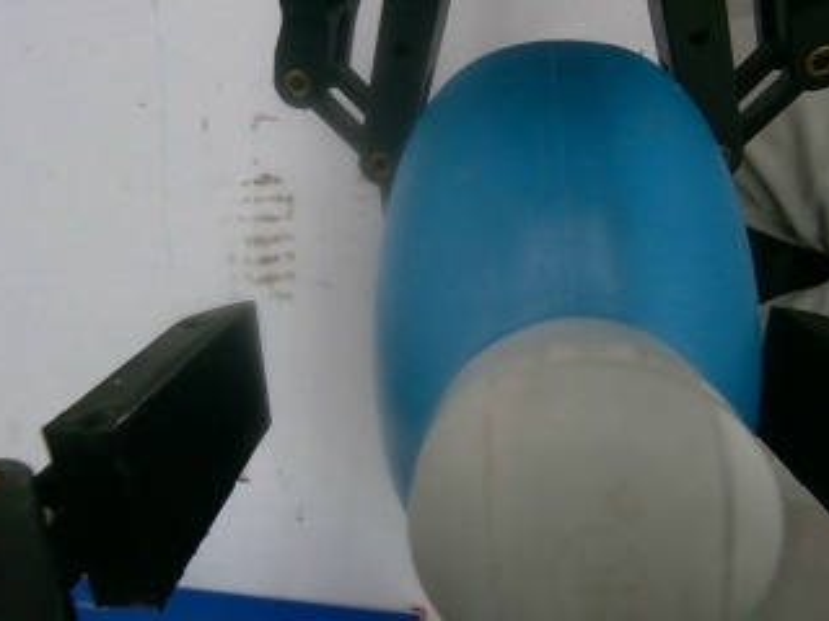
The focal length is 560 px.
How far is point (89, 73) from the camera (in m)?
0.324
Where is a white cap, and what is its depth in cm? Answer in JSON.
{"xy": [597, 505], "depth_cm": 4.1}
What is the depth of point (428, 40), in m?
0.090
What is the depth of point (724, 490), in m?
0.041
